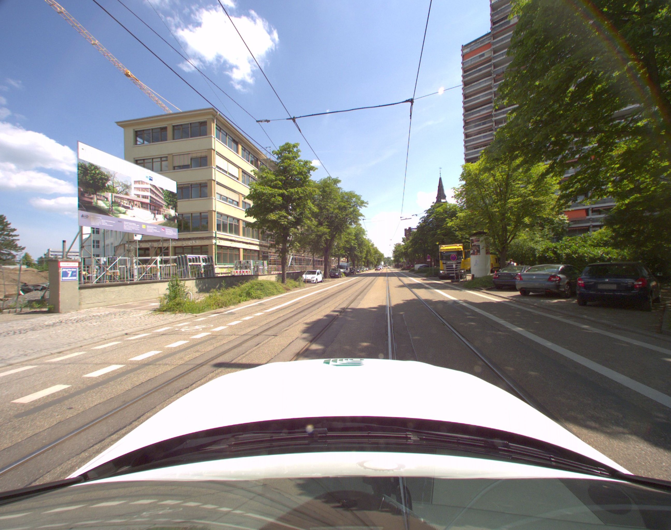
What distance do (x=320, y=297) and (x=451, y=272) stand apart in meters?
18.4

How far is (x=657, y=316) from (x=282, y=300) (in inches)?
502

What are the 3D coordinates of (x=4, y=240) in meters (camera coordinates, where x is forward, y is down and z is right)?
(60.46, -5.57, -80.86)

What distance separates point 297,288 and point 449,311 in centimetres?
1366

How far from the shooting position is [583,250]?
17352 mm

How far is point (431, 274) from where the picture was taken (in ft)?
113

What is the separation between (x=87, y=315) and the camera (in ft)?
29.5

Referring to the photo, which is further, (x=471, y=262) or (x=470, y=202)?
(x=471, y=262)

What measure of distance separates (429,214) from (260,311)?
119 feet

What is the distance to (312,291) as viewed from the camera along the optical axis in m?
16.7

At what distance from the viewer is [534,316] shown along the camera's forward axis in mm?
7297

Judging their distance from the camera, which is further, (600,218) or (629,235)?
(600,218)

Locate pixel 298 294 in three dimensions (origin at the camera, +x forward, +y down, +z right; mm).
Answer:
(15376, 1856, -2538)

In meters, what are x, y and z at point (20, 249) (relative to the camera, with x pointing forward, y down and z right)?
(62.57, -3.39, -79.63)

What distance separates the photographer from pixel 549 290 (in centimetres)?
1065

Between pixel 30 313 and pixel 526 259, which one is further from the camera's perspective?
pixel 526 259

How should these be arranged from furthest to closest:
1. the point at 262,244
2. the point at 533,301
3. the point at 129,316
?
the point at 262,244 > the point at 533,301 > the point at 129,316

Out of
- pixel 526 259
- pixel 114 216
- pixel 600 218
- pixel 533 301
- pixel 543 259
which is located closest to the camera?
pixel 533 301

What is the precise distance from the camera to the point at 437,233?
114ft

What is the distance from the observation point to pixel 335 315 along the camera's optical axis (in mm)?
8102

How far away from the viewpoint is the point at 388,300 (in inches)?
449

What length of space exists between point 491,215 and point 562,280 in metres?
11.8

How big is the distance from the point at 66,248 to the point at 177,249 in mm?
25909
